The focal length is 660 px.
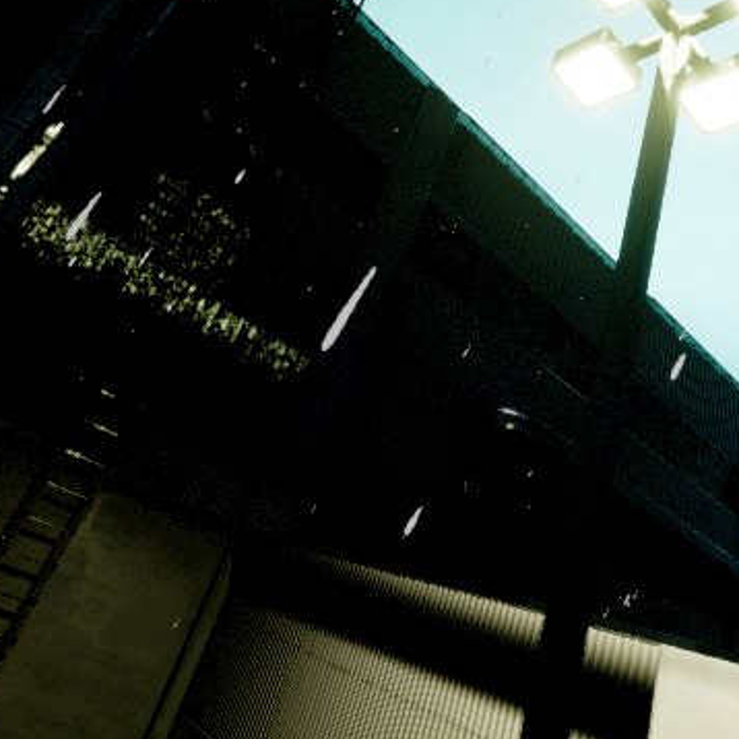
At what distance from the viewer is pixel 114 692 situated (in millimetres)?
10015

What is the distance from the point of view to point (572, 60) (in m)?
6.19

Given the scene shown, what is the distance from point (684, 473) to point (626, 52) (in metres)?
16.6

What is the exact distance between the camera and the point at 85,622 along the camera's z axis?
386 inches

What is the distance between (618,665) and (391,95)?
11561 millimetres

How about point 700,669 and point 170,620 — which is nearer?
point 700,669

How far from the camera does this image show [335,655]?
8.36 metres

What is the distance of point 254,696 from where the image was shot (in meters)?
9.14

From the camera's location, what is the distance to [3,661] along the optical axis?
29.4 feet

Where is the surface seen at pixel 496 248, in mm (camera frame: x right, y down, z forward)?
(3062, -2969, 15314)

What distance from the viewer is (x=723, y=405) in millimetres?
21450

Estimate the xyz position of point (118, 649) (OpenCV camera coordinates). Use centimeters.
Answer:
(-342, 372, 1005)

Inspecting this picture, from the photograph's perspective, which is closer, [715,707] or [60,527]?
[715,707]

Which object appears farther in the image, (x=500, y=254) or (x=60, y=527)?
(x=500, y=254)

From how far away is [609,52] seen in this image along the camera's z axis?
19.5 ft

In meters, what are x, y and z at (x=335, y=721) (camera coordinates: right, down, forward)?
(-0.33, 3.70, 7.89)

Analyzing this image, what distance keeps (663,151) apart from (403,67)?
33.7 ft

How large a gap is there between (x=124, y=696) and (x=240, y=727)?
204cm

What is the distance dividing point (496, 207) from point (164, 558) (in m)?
10.3

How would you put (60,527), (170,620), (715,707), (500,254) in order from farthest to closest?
1. (500,254)
2. (170,620)
3. (60,527)
4. (715,707)

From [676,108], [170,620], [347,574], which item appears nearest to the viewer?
[676,108]

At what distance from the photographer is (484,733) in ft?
21.1

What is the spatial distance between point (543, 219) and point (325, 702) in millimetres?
12344
